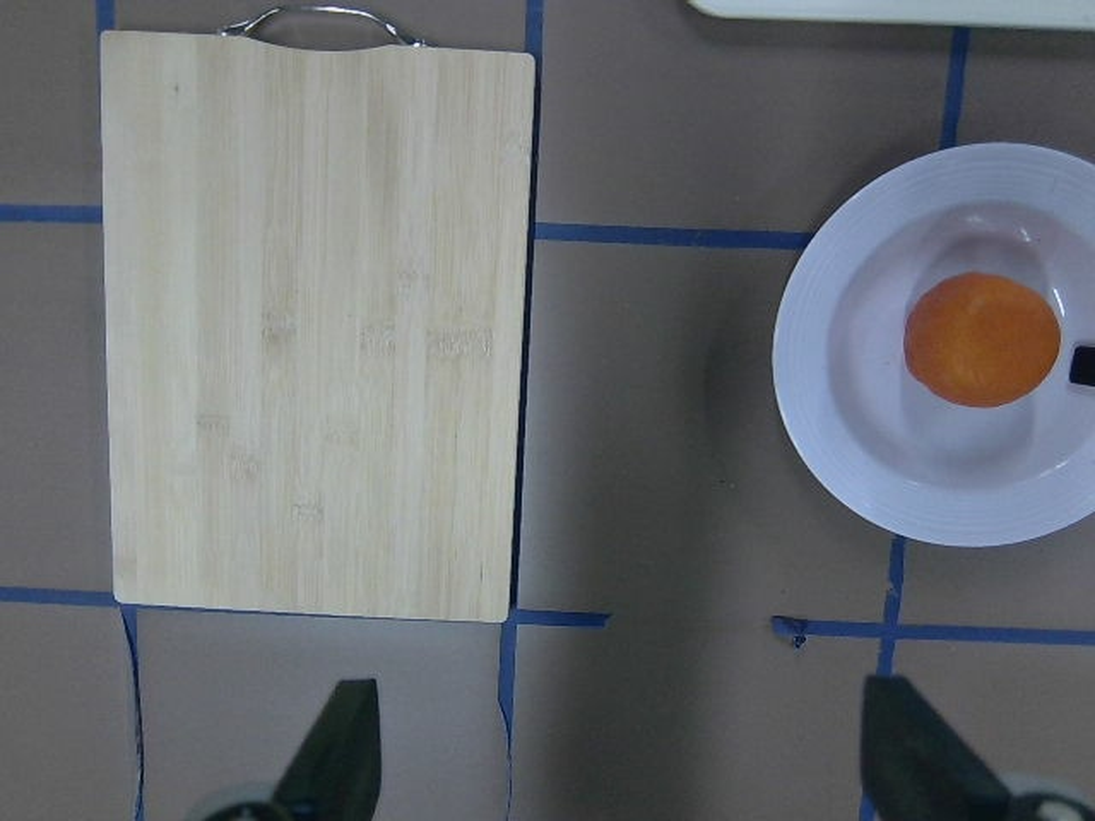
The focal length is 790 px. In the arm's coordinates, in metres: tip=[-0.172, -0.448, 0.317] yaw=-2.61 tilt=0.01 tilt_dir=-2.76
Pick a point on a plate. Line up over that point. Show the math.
Plate: pixel (929, 469)
Going straight down, the gripper lands at: (572, 447)
Offset right in the picture ≈ 0.211 m
Offset up in the picture ≈ -0.015 m
Picture right, in the arm's axes = (cos(yaw), sin(yaw)) = (cos(-2.61), sin(-2.61)) = (-0.862, -0.507)
Picture up, in the arm's axes = (-sin(yaw), cos(yaw)) = (0.507, -0.862)
Move = offset right · picture right + offset up · picture up = 0.211 · (-0.862, -0.507) + (-0.015) · (0.507, -0.862) = (-0.189, -0.094) m
Goal = tip + move = (-0.172, -0.448) + (-0.189, -0.094) = (-0.361, -0.542) m
Length of the move = √((-0.189)² + (-0.094)²) = 0.211 m
Lined up already (within 0.02 m)? 0.211 ≥ 0.02, so no
